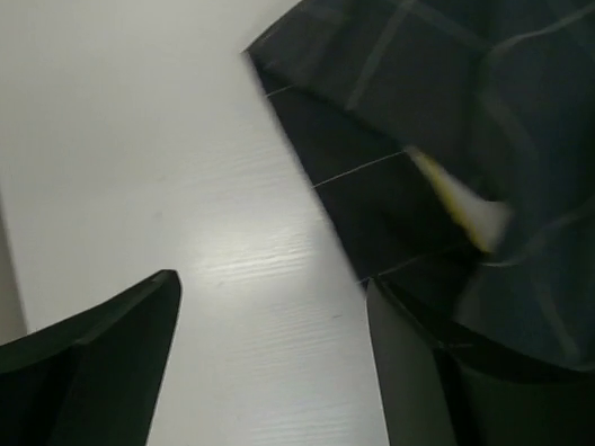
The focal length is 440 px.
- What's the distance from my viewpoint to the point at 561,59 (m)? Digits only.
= 0.243
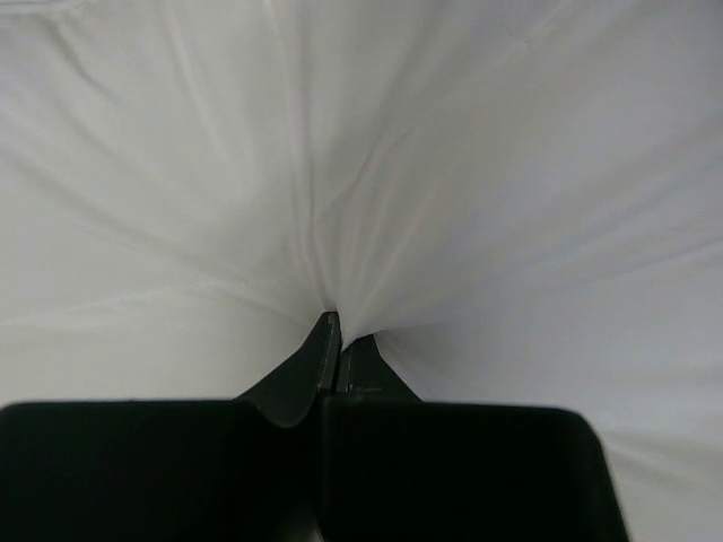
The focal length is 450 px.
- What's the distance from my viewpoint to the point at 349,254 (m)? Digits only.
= 0.151
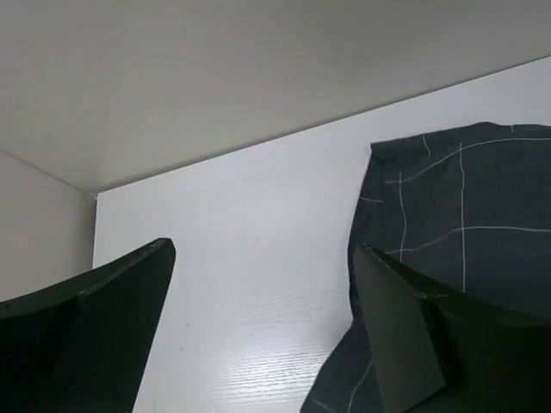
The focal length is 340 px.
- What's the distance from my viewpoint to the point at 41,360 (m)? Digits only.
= 0.068
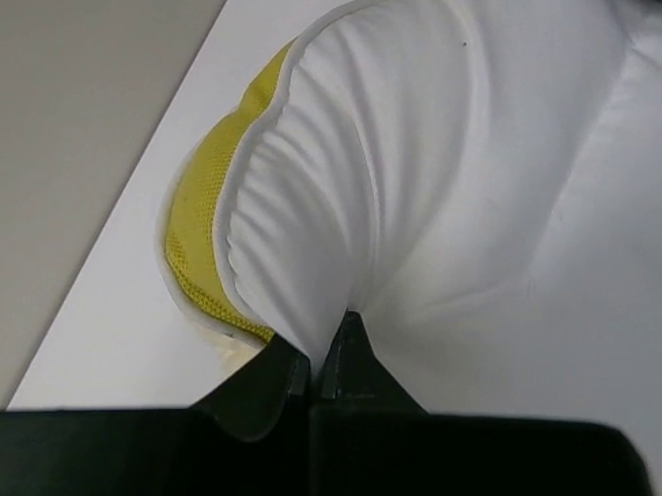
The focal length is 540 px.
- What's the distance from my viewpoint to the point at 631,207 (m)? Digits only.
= 0.216
